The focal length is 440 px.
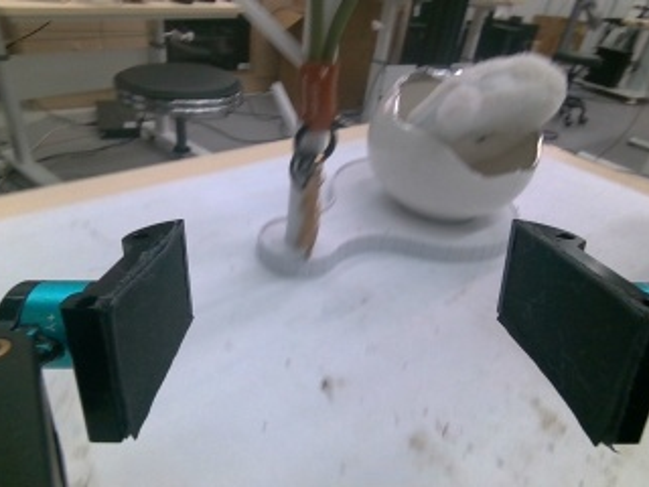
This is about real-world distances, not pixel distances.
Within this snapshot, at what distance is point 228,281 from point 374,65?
2.268m

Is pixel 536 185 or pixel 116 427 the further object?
pixel 536 185

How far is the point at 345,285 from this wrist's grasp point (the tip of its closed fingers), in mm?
190

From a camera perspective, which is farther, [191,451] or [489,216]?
[489,216]

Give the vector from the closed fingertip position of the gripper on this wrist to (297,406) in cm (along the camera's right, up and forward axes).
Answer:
(-1.9, -7.3, 10.0)

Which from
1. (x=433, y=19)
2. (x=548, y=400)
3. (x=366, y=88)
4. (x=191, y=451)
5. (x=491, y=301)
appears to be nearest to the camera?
(x=191, y=451)

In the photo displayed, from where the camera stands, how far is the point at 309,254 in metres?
0.304

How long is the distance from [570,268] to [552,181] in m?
0.508

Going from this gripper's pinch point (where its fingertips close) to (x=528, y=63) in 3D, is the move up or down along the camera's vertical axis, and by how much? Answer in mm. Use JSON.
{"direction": "up", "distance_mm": 125}

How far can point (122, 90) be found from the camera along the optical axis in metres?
1.004

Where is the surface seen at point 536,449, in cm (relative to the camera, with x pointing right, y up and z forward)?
(10.1, -9.9, 21.4)

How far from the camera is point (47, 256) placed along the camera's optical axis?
279 millimetres

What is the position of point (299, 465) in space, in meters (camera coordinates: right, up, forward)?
(-0.011, -0.095, 0.188)

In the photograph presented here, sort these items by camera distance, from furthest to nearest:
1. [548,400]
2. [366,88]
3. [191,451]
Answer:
[366,88], [548,400], [191,451]

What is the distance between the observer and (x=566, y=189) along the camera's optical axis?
51.6 centimetres

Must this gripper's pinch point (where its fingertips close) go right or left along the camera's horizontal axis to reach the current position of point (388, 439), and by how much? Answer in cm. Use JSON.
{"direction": "right", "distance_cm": 2.4}

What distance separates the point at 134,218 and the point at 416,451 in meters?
0.257

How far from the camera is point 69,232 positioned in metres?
0.305

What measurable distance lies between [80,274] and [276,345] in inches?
5.30

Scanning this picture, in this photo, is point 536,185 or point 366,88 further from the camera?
point 366,88

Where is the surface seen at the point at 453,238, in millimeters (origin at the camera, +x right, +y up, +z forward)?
(100, 4, 349)

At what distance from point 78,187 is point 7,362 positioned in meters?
0.351

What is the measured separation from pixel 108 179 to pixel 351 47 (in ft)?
7.419

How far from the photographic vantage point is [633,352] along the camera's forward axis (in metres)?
0.068

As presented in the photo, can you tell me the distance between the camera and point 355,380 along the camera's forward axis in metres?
0.232

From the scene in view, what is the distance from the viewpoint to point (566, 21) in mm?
3802

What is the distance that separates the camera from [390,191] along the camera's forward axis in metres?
0.361
